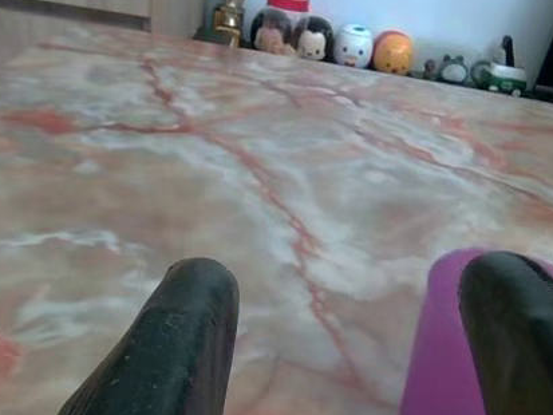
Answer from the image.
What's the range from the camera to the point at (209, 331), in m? It's about 0.078 m away.
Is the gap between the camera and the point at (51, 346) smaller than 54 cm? Yes.
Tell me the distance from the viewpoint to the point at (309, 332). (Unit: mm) Somewhere near 285 mm.
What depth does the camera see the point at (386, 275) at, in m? The camera is 0.341 m from the point at (386, 275).
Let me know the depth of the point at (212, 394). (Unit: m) The depth is 0.079 m.
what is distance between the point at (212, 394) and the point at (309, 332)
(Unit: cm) About 21.2 cm apart.
